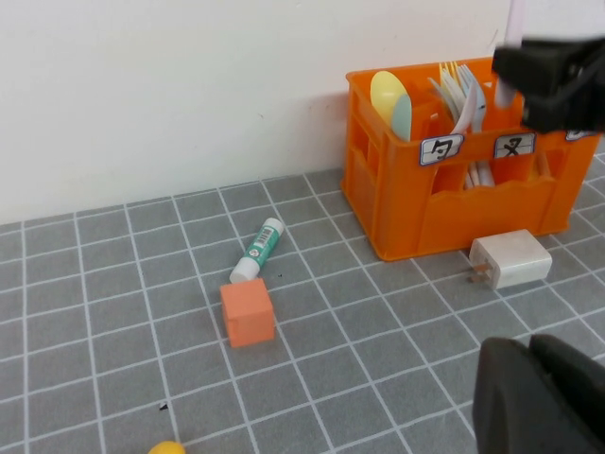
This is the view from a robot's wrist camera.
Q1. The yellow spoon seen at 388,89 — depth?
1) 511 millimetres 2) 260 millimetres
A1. 1)

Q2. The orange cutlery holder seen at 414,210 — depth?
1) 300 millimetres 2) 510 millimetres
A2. 2)

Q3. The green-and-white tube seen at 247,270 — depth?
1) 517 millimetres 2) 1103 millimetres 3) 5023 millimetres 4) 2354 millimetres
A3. 1)

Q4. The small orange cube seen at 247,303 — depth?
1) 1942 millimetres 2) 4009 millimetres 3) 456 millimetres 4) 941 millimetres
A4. 3)

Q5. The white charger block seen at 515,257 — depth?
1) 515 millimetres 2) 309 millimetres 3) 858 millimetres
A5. 1)

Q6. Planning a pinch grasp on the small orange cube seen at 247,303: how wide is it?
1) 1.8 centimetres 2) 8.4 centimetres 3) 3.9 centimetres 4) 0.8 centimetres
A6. 3)

